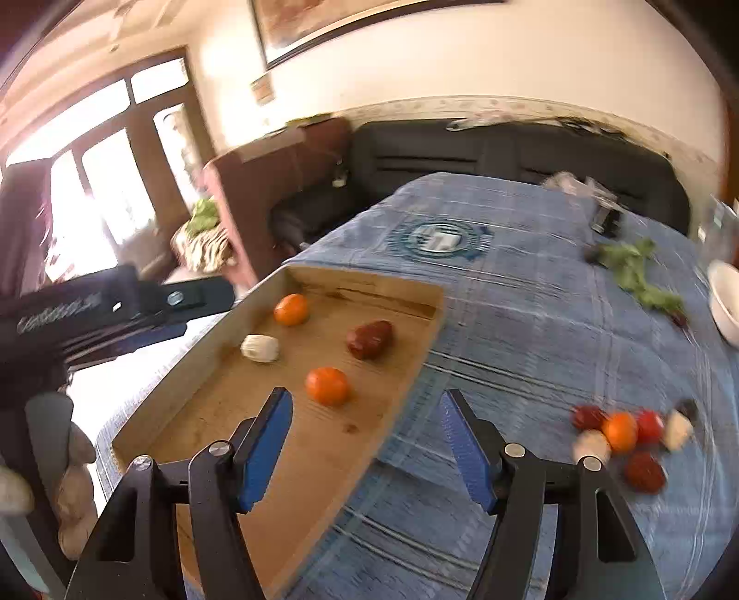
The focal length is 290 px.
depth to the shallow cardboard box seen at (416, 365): 7.8in
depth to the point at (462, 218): 17.2in
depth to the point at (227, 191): 47.6in
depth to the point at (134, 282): 2.7in
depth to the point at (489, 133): 39.3in
